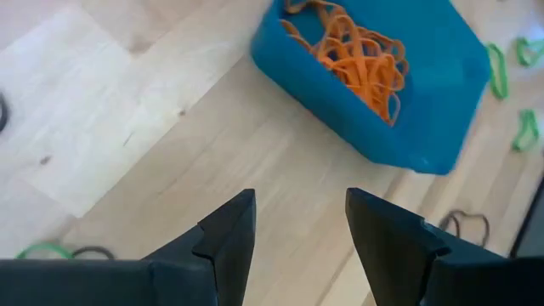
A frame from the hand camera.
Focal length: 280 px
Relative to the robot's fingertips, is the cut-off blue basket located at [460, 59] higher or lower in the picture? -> The cut-off blue basket located at [460, 59] is higher in the picture.
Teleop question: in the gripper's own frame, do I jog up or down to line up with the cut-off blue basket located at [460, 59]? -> Move up.
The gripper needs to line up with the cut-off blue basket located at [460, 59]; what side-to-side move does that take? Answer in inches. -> Should be 6.3 inches right.
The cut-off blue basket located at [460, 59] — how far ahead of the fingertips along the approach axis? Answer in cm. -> Approx. 16.9 centimeters.
